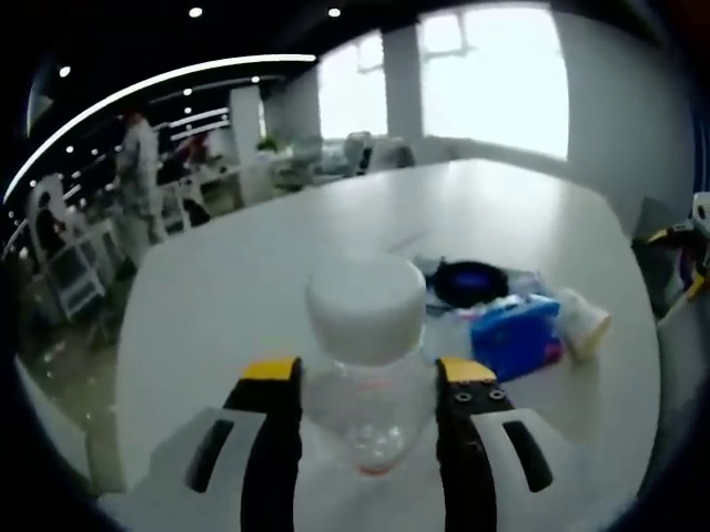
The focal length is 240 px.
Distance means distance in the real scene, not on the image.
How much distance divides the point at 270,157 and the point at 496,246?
322.5 centimetres

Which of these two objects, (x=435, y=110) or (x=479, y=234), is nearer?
(x=479, y=234)

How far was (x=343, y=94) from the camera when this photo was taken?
10.414 ft

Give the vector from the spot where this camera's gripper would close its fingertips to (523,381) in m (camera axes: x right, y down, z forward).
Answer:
(0.170, 0.077, 0.059)

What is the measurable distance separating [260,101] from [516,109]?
5.06 m

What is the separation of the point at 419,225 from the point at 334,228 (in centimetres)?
20.1

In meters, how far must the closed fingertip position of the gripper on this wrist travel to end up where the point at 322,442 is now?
0.12

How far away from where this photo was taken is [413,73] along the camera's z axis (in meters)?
2.17

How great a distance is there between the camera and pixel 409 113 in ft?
8.20

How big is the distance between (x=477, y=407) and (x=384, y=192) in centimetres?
79.7

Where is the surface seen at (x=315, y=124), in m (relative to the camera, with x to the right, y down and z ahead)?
(-0.951, -2.667, 3.962)

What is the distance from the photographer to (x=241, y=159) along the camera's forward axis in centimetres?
428.6

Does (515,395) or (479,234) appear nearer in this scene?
(515,395)

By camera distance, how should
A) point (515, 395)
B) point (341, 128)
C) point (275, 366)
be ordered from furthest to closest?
point (341, 128), point (515, 395), point (275, 366)

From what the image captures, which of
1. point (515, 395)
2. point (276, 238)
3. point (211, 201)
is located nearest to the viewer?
point (515, 395)

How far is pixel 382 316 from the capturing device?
0.07 metres

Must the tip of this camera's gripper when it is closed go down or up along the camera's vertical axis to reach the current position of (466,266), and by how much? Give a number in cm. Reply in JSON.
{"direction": "up", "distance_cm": 4.3}

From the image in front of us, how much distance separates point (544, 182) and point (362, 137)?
6.782ft

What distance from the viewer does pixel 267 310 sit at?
0.31 metres

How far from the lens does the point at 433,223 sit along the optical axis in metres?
0.54

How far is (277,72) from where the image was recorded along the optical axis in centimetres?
357.5

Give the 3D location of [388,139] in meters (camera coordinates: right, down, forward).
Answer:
(0.254, -1.286, 2.227)

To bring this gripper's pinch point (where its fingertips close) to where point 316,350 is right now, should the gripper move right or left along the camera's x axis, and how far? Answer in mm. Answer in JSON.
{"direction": "left", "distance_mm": 52}

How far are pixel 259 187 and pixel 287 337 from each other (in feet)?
9.21

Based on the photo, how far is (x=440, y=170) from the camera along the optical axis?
1200mm

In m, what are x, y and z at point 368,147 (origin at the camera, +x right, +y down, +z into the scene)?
(0.044, -1.151, 2.190)

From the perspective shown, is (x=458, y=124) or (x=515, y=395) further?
(x=458, y=124)
